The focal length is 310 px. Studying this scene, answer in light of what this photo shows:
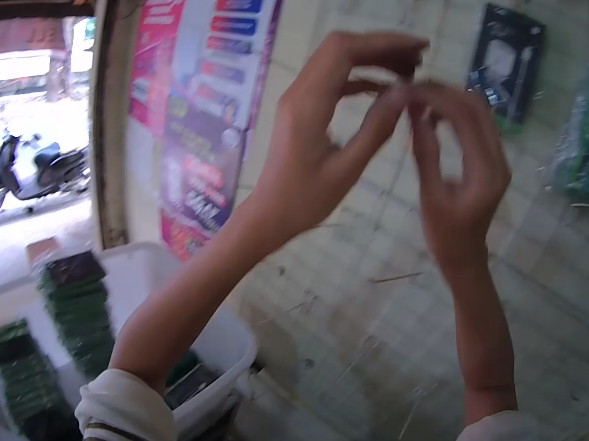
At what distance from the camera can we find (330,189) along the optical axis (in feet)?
0.51

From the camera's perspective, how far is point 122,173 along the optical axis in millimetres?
1293

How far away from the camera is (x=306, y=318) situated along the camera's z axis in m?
0.76

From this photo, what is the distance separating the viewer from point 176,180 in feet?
3.19

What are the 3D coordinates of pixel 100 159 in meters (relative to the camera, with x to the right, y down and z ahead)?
(-0.935, -0.274, 1.230)

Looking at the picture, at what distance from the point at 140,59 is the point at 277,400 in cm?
142.2

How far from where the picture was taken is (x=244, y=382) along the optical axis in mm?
1119

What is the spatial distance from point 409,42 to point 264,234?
0.437 feet

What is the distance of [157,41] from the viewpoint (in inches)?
34.13

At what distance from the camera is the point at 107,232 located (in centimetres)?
145.2

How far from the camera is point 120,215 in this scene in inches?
56.64

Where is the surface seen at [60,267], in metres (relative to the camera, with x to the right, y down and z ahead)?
(-0.583, 0.136, 0.594)

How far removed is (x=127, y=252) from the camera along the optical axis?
2.675 ft

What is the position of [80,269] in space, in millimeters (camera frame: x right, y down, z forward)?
(-530, 137, 615)
